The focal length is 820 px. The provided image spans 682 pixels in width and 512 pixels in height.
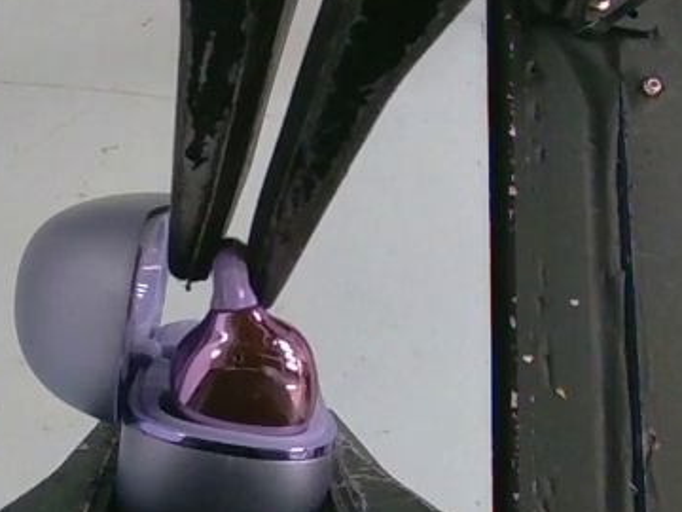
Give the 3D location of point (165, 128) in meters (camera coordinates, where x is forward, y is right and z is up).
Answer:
(0.381, -0.083, 0.060)

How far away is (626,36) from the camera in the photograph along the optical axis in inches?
18.21

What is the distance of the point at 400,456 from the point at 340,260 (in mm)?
92

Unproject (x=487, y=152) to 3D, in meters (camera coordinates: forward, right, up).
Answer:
(0.427, 0.072, 0.051)

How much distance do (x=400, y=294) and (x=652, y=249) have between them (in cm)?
13.1

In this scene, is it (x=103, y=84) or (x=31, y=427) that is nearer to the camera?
(x=31, y=427)

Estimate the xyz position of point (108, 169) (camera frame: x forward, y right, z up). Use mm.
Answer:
(366, -106, 39)

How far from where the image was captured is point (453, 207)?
0.406m

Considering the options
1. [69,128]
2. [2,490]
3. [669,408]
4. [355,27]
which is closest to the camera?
[355,27]

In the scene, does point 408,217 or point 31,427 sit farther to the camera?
point 408,217

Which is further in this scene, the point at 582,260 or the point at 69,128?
the point at 582,260

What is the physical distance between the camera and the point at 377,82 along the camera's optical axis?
0.267 ft

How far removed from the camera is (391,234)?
1.287 ft

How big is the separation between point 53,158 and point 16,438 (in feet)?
0.419

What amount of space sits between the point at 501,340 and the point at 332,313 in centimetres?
8.1

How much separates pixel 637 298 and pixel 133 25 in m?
0.276

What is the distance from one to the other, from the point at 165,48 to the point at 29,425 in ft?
0.627

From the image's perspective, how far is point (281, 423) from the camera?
0.100 meters

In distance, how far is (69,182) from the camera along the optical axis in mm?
359

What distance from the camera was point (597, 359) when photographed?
39.3 cm

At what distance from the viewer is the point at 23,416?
1.046 feet

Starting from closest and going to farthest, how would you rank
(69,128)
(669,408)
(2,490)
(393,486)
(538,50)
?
(393,486) → (2,490) → (69,128) → (669,408) → (538,50)

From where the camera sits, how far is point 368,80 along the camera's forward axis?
81 mm
